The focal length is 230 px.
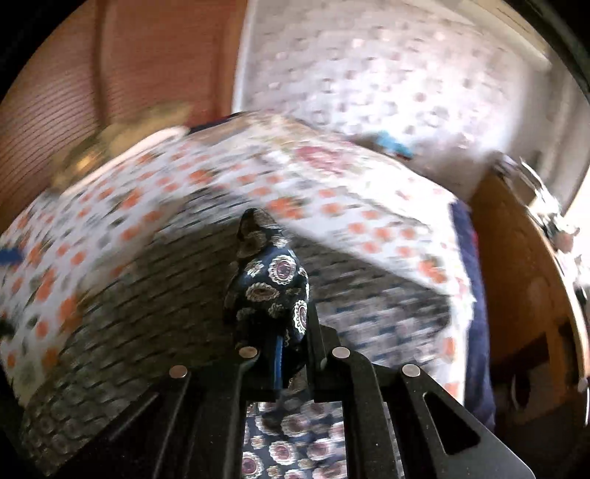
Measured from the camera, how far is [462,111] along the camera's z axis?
1.240 m

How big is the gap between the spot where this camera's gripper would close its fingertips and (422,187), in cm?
130.7

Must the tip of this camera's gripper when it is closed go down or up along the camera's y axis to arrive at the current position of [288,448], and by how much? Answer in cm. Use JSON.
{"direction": "down", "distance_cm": 13.2}

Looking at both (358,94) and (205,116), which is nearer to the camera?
(205,116)

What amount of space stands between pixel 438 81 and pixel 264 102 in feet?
5.333

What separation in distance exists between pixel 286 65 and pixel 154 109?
4.869 ft

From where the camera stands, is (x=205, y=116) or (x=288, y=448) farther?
(x=205, y=116)

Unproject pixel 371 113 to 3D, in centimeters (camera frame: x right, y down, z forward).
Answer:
(67.2, -119.9, 163.6)

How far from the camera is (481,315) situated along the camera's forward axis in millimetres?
631

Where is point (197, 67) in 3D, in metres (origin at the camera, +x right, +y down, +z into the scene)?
(-0.466, -0.891, 0.762)

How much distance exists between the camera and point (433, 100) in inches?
51.71

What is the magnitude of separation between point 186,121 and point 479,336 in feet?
5.154

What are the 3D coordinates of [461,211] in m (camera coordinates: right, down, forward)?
(0.978, -0.236, 1.059)

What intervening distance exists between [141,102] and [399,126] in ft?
6.197

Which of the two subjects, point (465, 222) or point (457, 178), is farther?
point (457, 178)

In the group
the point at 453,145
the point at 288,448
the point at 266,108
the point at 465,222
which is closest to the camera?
the point at 288,448

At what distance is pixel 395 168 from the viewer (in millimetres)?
1216

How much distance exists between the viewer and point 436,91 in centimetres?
124.6

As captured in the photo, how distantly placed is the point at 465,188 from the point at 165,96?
238.5 cm

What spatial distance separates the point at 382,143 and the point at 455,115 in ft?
2.452

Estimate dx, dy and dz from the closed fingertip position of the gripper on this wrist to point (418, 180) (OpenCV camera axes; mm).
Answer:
(746, -465, 1044)

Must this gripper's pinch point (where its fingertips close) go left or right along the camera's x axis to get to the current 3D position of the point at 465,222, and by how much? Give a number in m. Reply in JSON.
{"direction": "right", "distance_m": 0.956}

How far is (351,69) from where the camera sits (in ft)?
4.653

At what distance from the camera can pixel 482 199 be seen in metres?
1.461

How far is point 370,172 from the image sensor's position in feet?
3.633

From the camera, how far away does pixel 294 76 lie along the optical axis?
1625 mm

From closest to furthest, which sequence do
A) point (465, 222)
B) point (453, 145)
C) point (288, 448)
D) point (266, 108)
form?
point (288, 448) < point (465, 222) < point (453, 145) < point (266, 108)
